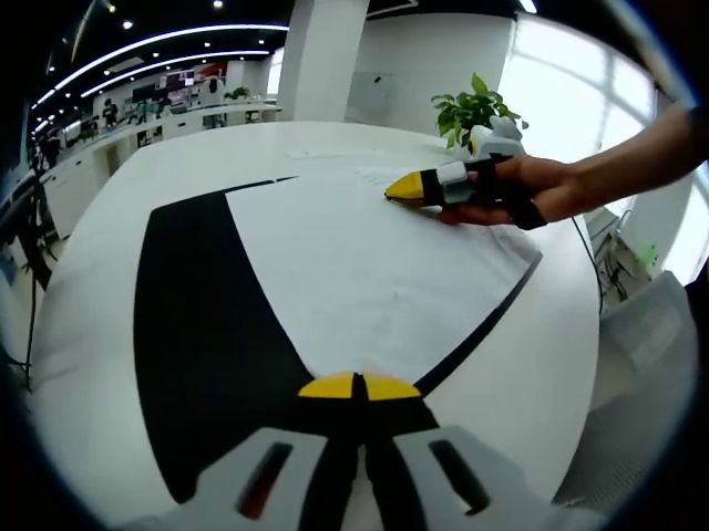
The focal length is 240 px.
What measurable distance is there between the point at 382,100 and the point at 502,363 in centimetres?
345.5

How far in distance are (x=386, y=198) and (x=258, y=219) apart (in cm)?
16.3

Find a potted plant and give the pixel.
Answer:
(472,110)

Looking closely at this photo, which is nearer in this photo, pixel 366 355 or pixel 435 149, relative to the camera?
pixel 366 355

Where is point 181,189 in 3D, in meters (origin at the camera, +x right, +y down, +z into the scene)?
(-0.266, -0.115, 0.264)

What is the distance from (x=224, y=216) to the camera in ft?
0.741

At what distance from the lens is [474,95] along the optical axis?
0.624 m

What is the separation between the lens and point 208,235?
198 mm

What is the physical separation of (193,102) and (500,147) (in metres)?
4.823

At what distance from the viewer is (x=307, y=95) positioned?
2.156 m

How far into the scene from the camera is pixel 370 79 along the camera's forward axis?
258.5 cm

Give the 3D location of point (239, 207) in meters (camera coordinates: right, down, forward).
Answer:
(-0.137, -0.068, 0.241)

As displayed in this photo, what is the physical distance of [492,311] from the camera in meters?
0.182

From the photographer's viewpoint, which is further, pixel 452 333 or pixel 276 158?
pixel 276 158

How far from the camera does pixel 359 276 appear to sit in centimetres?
18.5

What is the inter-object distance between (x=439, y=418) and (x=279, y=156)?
481 mm

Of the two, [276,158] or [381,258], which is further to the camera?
[276,158]

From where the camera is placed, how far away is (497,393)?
0.123 m
